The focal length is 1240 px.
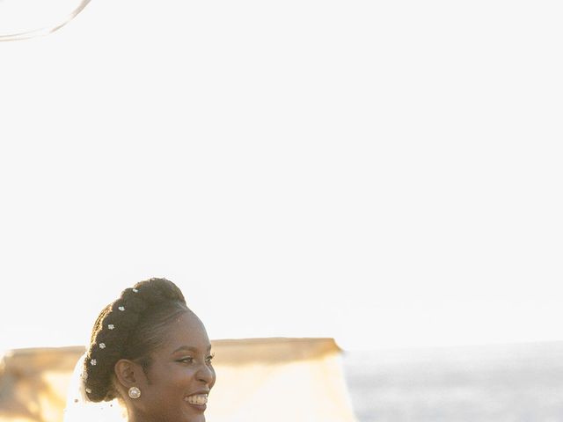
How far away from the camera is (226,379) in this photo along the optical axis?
6305 millimetres

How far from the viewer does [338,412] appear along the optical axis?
6410 mm

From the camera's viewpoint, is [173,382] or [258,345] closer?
[173,382]

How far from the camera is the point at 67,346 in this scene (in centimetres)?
617

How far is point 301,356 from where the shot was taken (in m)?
6.45

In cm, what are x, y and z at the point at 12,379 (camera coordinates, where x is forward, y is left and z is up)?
(623, 135, -85)

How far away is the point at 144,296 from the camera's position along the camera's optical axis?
14.1 feet

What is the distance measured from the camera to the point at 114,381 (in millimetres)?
4273

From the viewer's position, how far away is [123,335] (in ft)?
13.9

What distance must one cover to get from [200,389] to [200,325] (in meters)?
0.24

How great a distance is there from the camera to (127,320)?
4227 mm

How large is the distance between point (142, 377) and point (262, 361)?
2.27m

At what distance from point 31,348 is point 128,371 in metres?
2.14

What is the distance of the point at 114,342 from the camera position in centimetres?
422

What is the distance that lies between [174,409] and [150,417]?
9 cm

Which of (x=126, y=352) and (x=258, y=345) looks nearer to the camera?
(x=126, y=352)

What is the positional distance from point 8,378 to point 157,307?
7.38 ft

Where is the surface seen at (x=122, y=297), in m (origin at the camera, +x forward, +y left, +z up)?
(4.27, 0.55, -0.30)

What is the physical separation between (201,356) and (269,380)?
7.38ft

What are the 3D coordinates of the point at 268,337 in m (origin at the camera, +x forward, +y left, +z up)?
(6.44, 0.07, -0.66)
